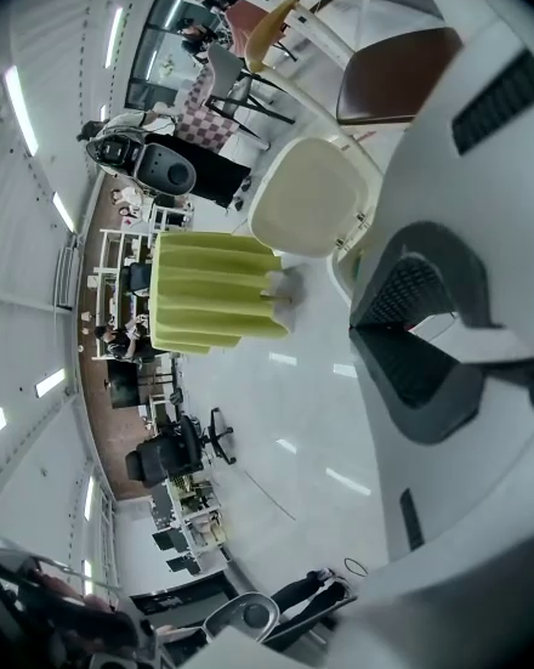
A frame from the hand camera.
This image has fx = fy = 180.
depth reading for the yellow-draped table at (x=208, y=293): 0.74 m
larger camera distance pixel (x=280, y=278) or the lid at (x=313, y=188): pixel (x=280, y=278)
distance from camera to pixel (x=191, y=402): 3.35 m
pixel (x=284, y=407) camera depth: 1.14 m
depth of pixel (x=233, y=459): 1.78 m
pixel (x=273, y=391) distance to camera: 1.22 m
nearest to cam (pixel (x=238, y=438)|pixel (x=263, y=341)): pixel (x=263, y=341)
